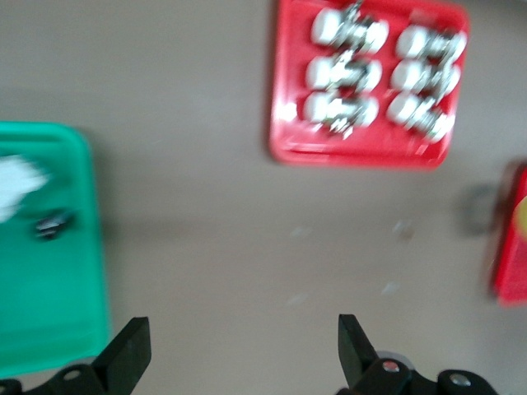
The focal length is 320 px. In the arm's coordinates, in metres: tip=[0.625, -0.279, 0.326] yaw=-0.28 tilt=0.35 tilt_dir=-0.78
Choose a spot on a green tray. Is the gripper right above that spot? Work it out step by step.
Green tray: at (53, 302)
Where the gripper would land: (190, 191)
Error right in the picture ≈ -0.203 m
Error up in the picture ≈ -0.144 m
Picture right, in the arm's axes = (cos(yaw), sin(yaw)) = (cos(-0.28), sin(-0.28)) = (0.961, -0.276)
Picture up, in the arm's axes = (-sin(yaw), cos(yaw)) = (0.276, 0.961)
Move = error right × picture right + error up × picture up = -0.203 × (0.961, -0.276) + (-0.144) × (0.276, 0.961) = (-0.235, -0.082) m
Goal = tip + move = (0.625, -0.279) + (-0.235, -0.082) = (0.390, -0.361) m
Distance to move = √((-0.235)² + (-0.082)²) = 0.249 m
Lined up (within 0.02 m)? 0.249 ≥ 0.02, so no
